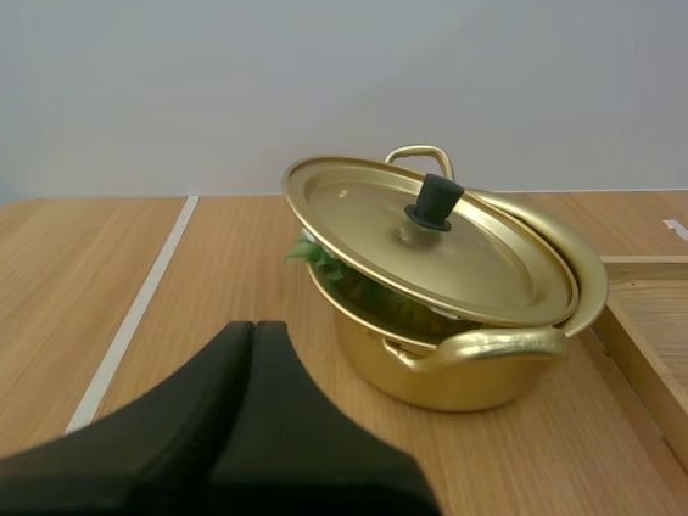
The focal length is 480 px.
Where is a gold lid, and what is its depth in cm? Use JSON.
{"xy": [488, 271], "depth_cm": 25.0}
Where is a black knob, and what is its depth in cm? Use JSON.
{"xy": [440, 194], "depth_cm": 25.3}
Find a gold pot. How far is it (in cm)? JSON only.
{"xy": [437, 366], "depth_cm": 20.9}
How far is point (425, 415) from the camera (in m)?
0.262
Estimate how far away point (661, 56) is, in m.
0.399
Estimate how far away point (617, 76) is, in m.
0.410
